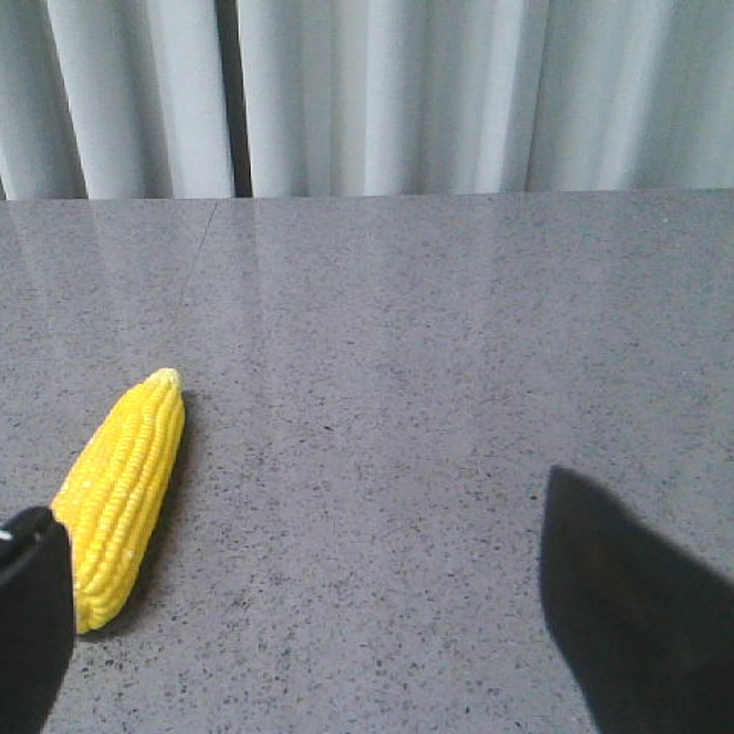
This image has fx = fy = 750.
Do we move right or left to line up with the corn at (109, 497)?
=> Left.
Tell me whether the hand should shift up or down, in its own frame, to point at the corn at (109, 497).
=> Down.
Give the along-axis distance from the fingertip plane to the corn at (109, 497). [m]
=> About 0.216 m.
